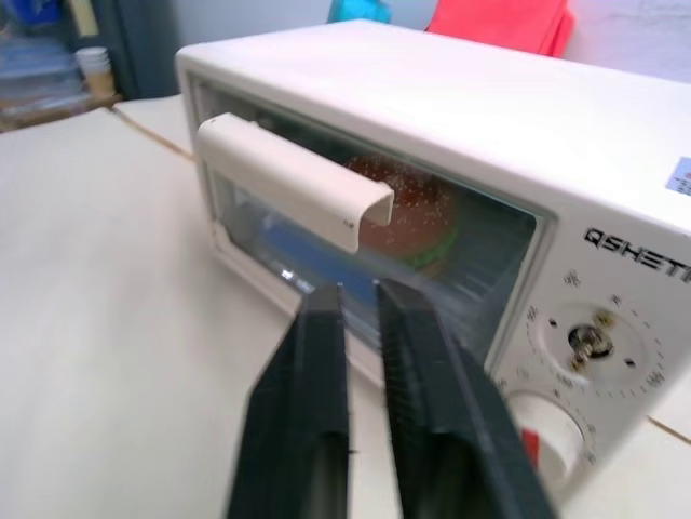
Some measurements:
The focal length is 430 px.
Estimate the real-world distance between the point at <301, 200> and the toaster oven seen at <455, 141>. Round it. -> Just about 8 cm.
Estimate the real-world distance between the point at <573, 47> and the point at <434, 132>. Round it. -> Just about 49 cm.
Estimate the real-world distance between the point at <99, 279> and the point at <362, 117>. Round it. -> Just about 30 cm.
Estimate the real-world distance between the point at <632, 345> and the point at <126, 93>. Round it. -> Just about 112 cm.
Please report the distance between the lens and the toaster oven seen at <455, 141>. Round it. -> Looks like 17 cm.
How much farther into the scene does the point at <301, 200> lie than the point at <632, 345>? Round it. -> The point at <301, 200> sits 6 cm further back.
Of the point at <362, 117> and the point at <573, 47>, is the latter farther from the camera? -> yep
